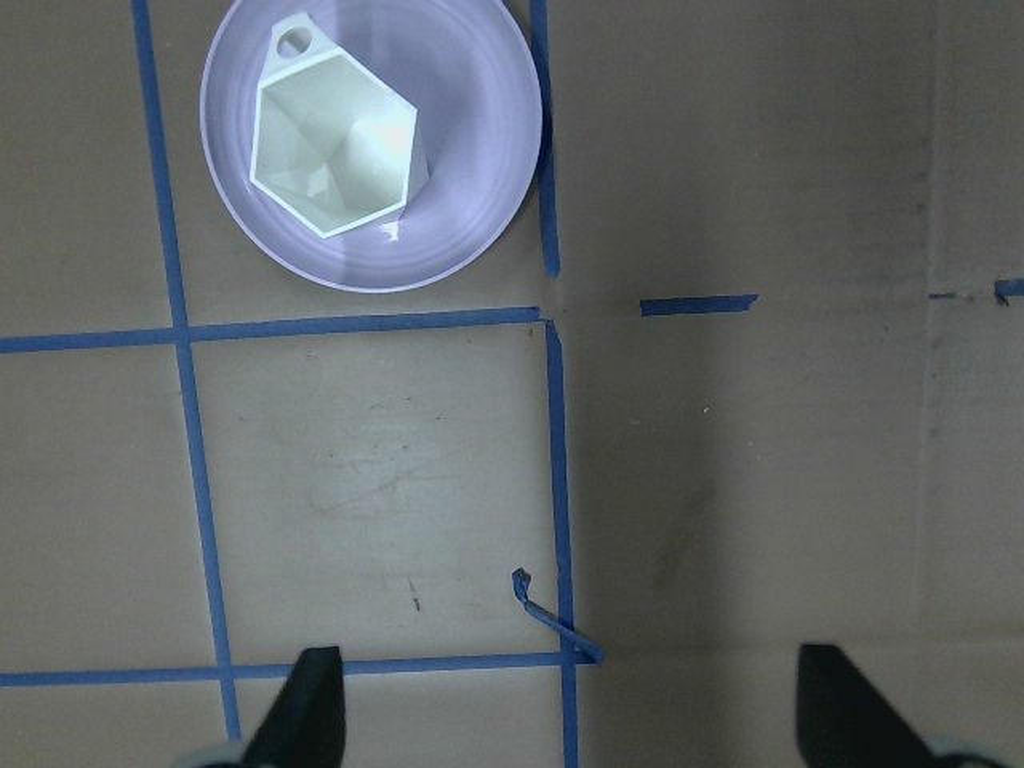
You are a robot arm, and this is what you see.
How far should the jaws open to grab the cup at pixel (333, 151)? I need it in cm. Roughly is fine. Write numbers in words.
eight centimetres
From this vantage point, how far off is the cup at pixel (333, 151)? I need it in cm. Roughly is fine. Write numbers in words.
forty-five centimetres
